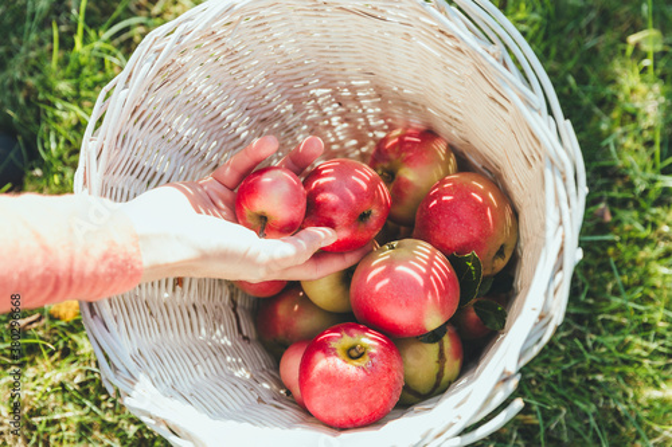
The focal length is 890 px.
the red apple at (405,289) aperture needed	7 cm
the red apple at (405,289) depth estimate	60 cm
